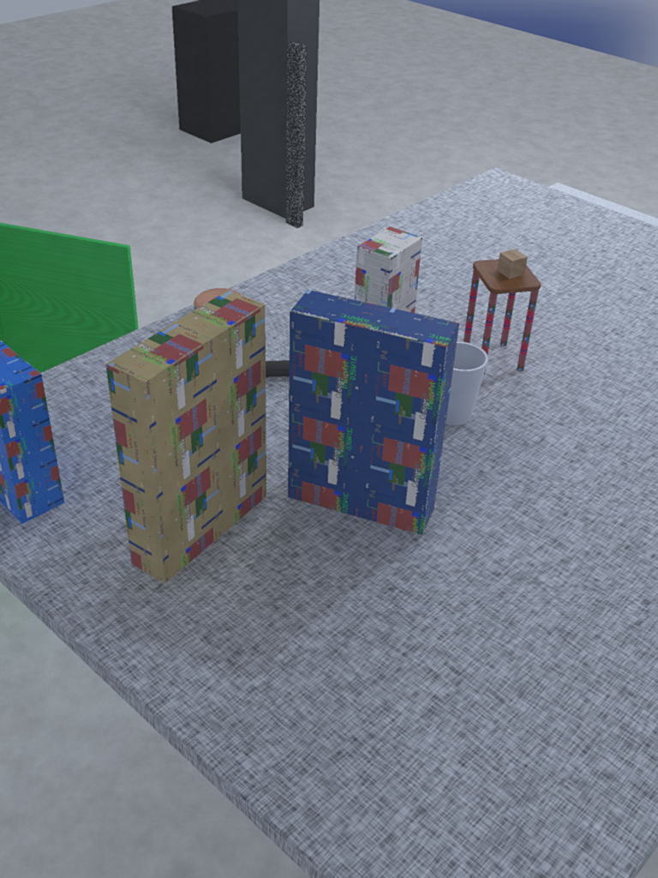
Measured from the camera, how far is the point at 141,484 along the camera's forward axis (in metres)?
1.067

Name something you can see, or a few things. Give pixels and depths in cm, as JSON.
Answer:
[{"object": "box", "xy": [367, 408], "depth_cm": 114.3}]

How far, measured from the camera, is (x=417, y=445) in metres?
1.148

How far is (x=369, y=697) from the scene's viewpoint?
40.58 inches

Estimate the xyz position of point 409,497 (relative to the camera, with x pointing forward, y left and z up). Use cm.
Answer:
(120.0, -9.9, -7.3)

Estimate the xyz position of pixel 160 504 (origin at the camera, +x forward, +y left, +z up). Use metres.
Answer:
(1.076, 0.187, -0.073)

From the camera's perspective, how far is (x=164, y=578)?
114.2cm

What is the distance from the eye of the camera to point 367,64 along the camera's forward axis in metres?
5.260

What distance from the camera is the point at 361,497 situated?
1.229 metres

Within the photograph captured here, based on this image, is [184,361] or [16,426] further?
[16,426]

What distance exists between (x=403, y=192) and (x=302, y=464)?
9.642 ft

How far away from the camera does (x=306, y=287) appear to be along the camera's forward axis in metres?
1.718

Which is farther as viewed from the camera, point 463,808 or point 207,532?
point 207,532

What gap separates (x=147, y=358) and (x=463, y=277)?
0.904 metres

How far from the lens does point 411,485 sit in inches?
46.74

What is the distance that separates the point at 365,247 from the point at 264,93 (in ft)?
7.340

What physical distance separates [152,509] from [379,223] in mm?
1034

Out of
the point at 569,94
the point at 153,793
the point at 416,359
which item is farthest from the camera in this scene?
the point at 569,94
